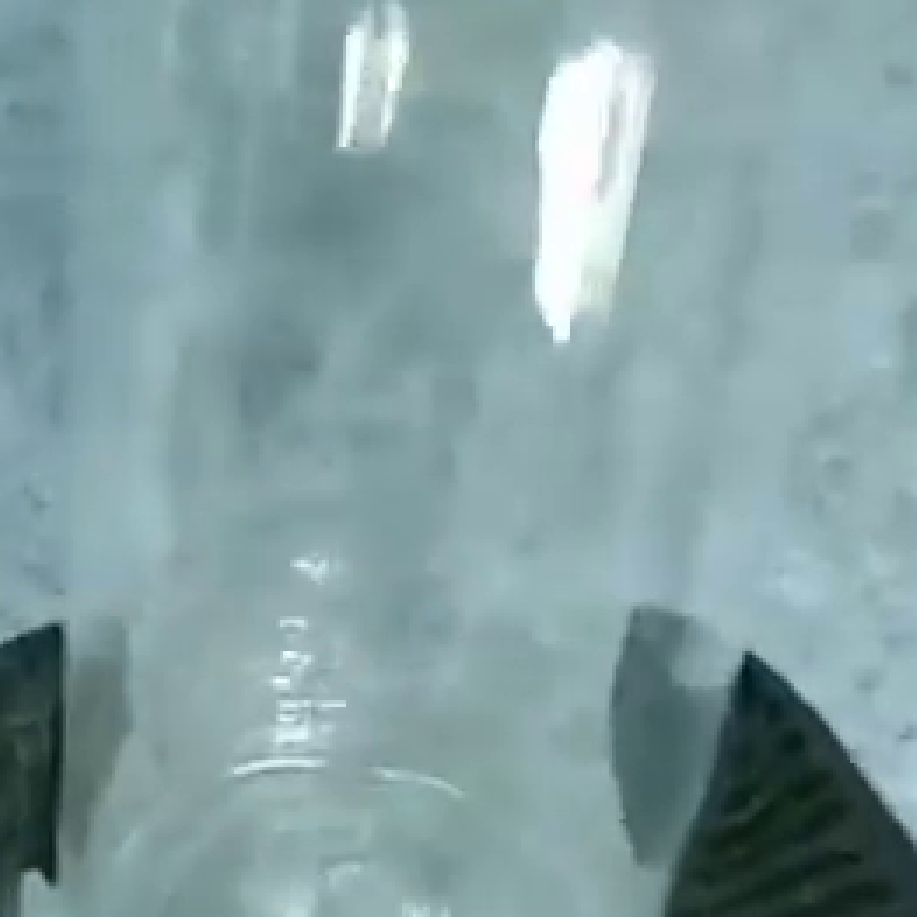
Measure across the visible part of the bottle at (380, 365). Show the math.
Real size ≈ 5.5 cm
Opposite edges: (76, 360), (776, 372)
Apparent size = √((776 - 76)² + (372 - 360)²) = 700 px
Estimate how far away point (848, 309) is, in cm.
12.1
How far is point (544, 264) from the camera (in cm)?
11.5
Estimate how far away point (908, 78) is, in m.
0.114
